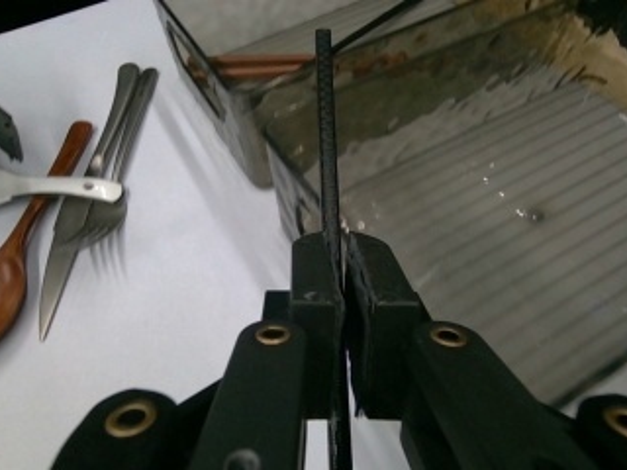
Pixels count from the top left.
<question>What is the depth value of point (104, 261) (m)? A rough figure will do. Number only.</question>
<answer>0.25</answer>
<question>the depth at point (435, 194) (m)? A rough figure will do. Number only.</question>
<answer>0.26</answer>
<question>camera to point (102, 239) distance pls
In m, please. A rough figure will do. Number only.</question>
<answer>0.25</answer>
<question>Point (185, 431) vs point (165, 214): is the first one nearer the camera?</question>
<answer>yep</answer>
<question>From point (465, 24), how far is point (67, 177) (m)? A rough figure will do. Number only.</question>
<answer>0.27</answer>
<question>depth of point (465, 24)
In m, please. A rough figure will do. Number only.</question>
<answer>0.25</answer>
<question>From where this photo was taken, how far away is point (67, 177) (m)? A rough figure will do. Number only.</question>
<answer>0.28</answer>
